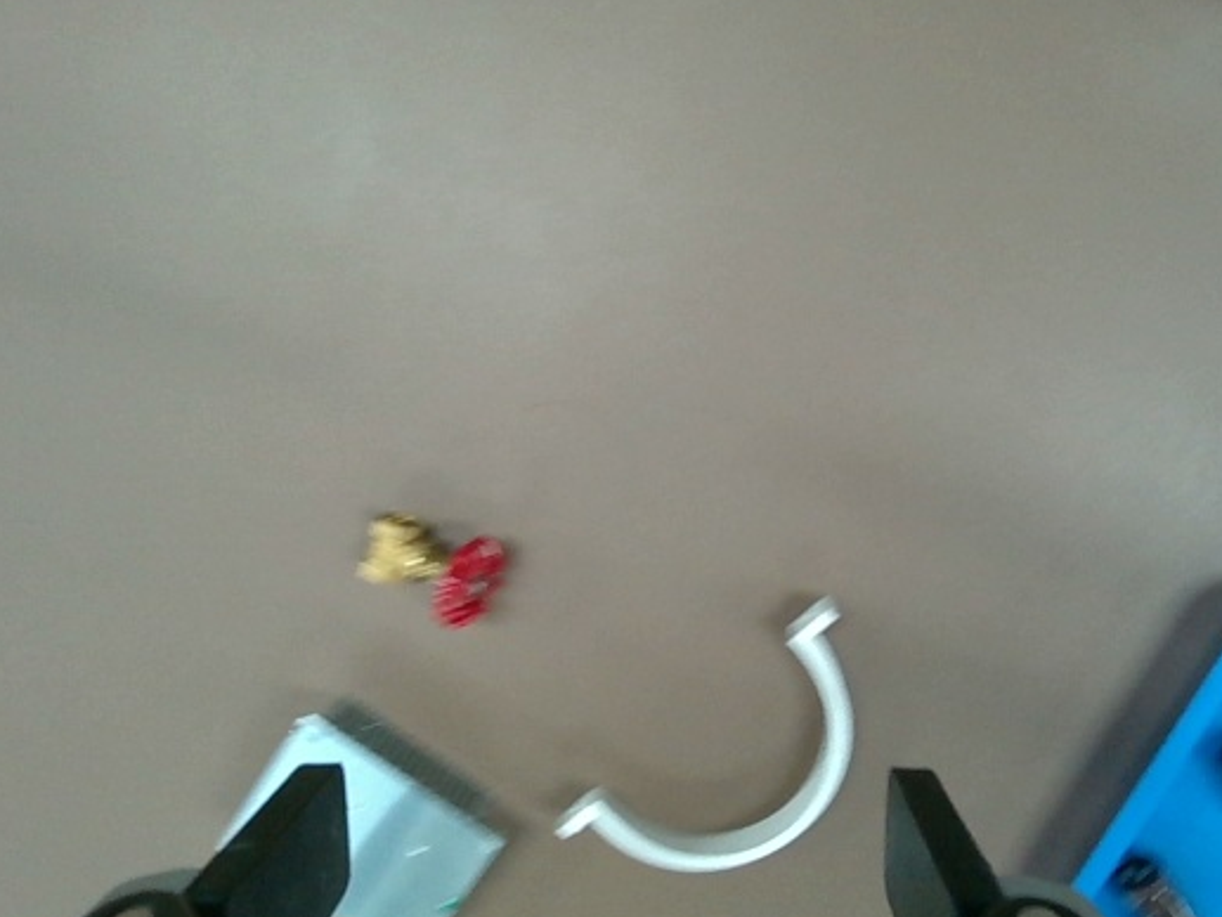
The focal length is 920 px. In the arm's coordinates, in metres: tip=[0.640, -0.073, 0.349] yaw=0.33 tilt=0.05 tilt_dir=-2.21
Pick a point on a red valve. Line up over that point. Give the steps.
Red valve: pixel (464, 592)
Going straight down, the gripper lands at: (683, 508)
Offset right in the picture ≈ -0.115 m
Offset up in the picture ≈ -0.036 m
Picture right, in the arm's axes = (cos(yaw), sin(yaw)) = (cos(0.33), sin(0.33)) = (0.946, 0.324)
Picture up, in the arm's axes = (-sin(yaw), cos(yaw)) = (-0.324, 0.946)
Move = offset right · picture right + offset up · picture up = -0.115 · (0.946, 0.324) + (-0.036) · (-0.324, 0.946) = (-0.097, -0.071) m
New position = tip + move = (0.640, -0.073) + (-0.097, -0.071) = (0.543, -0.144) m
Length of the move = √((-0.097)² + (-0.071)²) = 0.120 m
Lined up to begin with (within 0.02 m)? 0.120 ≥ 0.02, so no
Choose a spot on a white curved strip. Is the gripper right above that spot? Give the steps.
White curved strip: pixel (670, 849)
Going straight down, the gripper lands at: (683, 508)
Offset right in the picture ≈ -0.012 m
Offset up in the picture ≈ -0.195 m
Picture right, in the arm's axes = (cos(yaw), sin(yaw)) = (cos(0.33), sin(0.33)) = (0.946, 0.324)
Picture up, in the arm's axes = (-sin(yaw), cos(yaw)) = (-0.324, 0.946)
Move = offset right · picture right + offset up · picture up = -0.012 · (0.946, 0.324) + (-0.195) · (-0.324, 0.946) = (0.052, -0.188) m
New position = tip + move = (0.640, -0.073) + (0.052, -0.188) = (0.692, -0.261) m
Length of the move = √(0.052² + (-0.188)²) = 0.195 m
Lined up (within 0.02 m)? 0.195 ≥ 0.02, so no
